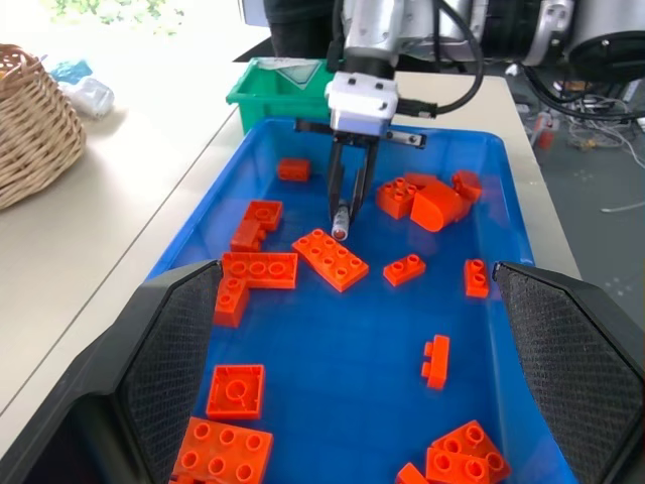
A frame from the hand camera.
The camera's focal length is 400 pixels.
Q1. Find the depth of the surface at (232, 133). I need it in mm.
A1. ~503mm

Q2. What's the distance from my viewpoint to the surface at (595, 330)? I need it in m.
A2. ~0.064m

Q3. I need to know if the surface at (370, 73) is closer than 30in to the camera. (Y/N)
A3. Y

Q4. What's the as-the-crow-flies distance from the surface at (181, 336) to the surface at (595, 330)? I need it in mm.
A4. ~71mm

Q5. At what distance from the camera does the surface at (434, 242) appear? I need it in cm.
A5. ~32.9cm

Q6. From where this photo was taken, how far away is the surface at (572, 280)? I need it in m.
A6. ~0.076m

